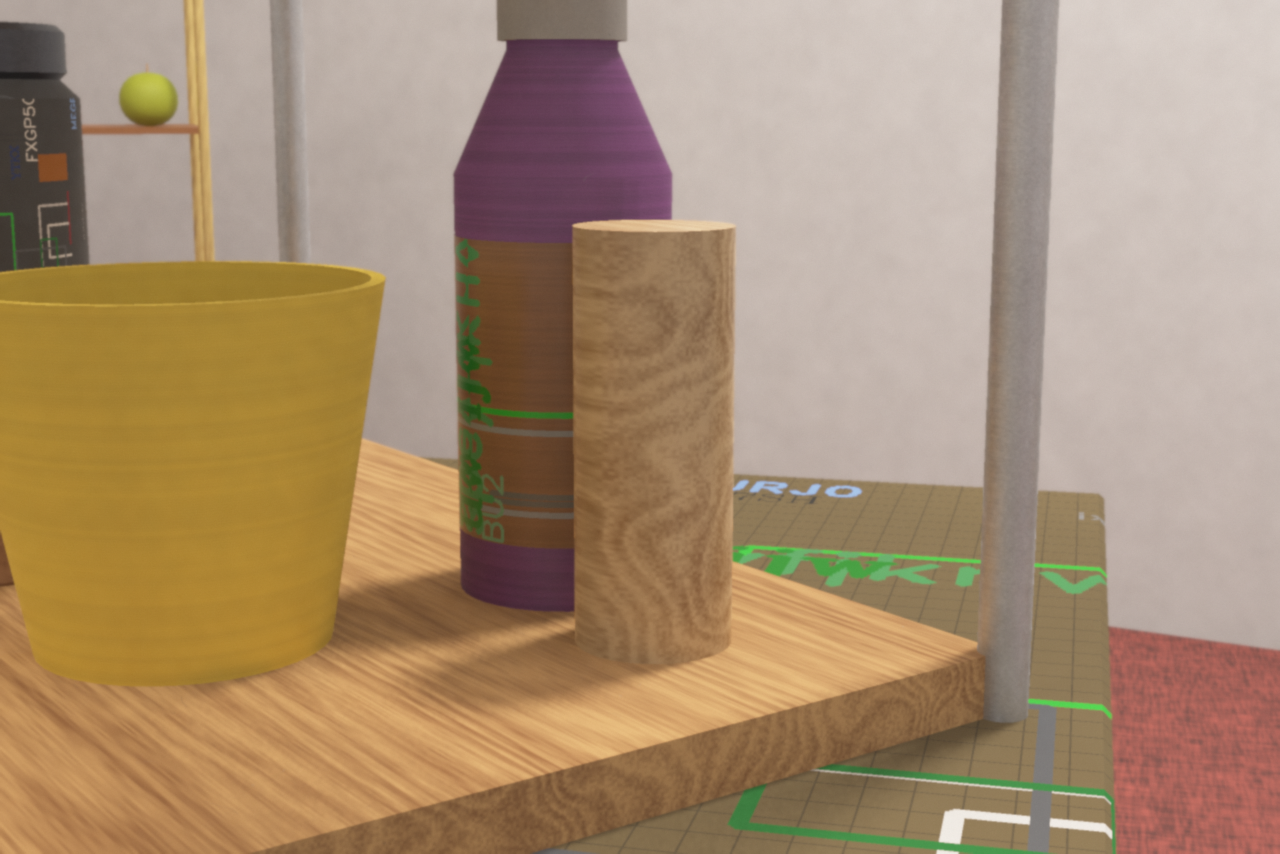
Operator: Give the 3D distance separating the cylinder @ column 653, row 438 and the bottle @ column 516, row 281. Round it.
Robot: 6 cm
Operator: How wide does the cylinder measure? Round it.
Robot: 3 cm
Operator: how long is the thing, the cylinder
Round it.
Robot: 9 cm
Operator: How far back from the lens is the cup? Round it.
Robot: 34 cm
